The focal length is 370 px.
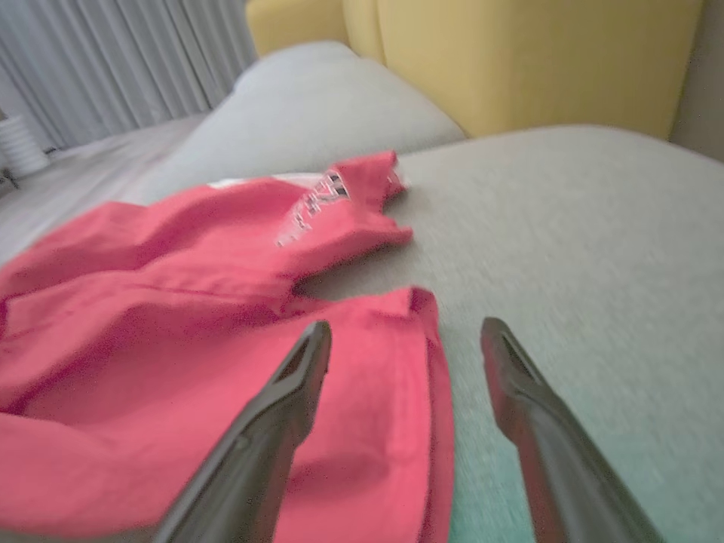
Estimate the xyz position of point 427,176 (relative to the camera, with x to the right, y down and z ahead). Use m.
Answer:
(0.061, -0.087, 0.344)

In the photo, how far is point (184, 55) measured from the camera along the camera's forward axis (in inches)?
126.53

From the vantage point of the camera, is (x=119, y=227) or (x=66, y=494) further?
(x=119, y=227)

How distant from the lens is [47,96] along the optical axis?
323.2cm

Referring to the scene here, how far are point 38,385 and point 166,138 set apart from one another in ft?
10.146

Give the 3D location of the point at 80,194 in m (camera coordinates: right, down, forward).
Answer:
(-1.459, -0.394, 2.083)

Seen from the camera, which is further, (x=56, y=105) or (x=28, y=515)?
(x=56, y=105)

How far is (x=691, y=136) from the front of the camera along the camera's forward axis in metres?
0.546

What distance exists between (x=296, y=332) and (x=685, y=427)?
175mm

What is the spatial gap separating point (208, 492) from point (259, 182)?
0.275 meters

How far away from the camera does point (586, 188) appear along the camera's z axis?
273mm

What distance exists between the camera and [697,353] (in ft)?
0.484

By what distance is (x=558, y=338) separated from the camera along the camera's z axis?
168 mm

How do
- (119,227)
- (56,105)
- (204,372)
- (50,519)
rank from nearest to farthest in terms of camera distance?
(50,519) → (204,372) → (119,227) → (56,105)

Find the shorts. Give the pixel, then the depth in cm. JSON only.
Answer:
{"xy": [181, 317], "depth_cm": 18.9}

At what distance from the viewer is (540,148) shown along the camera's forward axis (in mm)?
362

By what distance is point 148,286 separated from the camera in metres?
0.194

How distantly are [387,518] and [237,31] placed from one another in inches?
148.43
